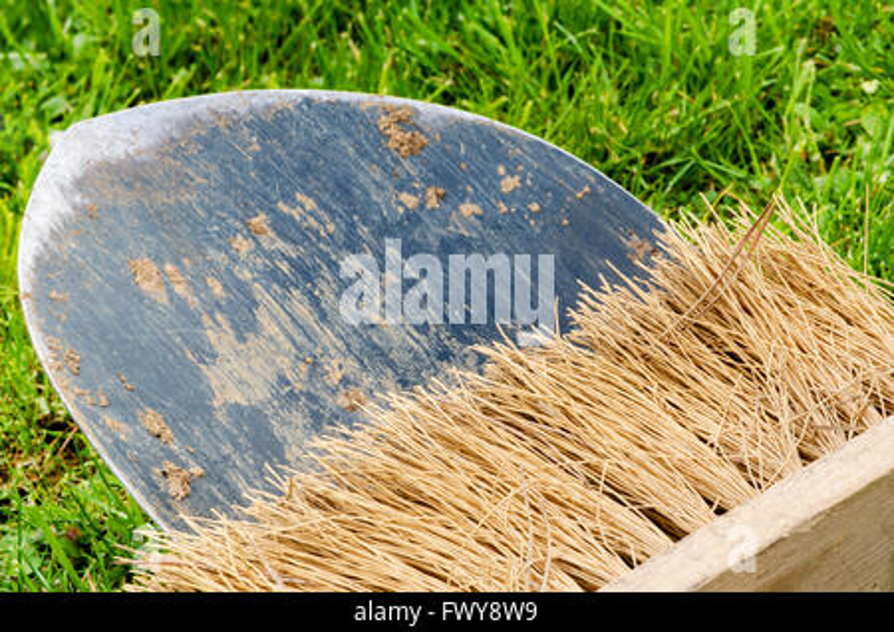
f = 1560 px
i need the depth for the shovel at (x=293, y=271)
58.6 centimetres
